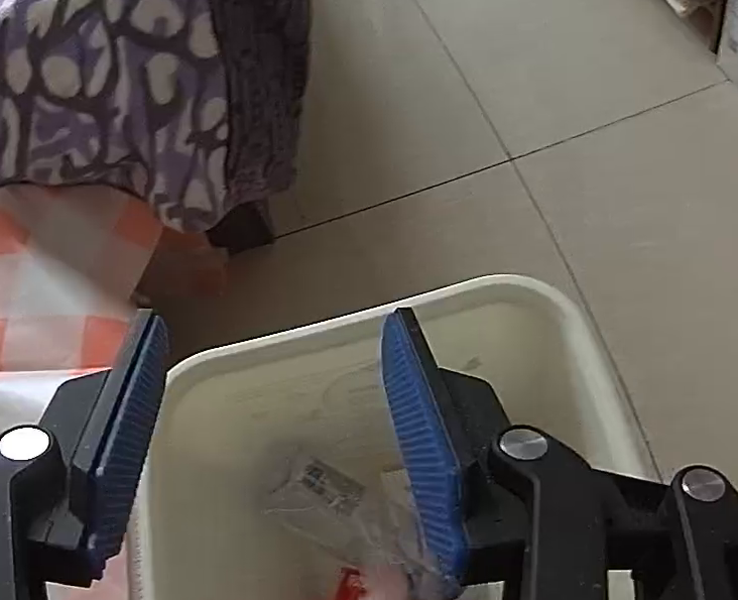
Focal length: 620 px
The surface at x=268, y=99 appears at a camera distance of 49.6 centimeters.
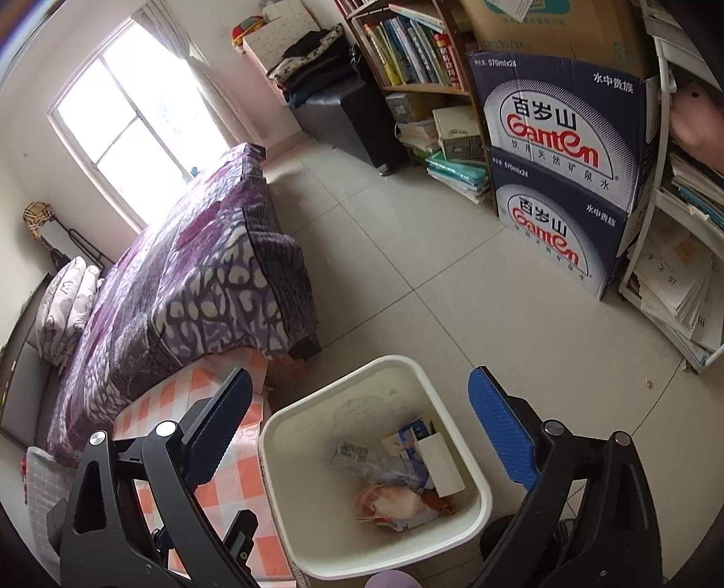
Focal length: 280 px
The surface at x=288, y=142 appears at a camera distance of 207.0 centimeters.
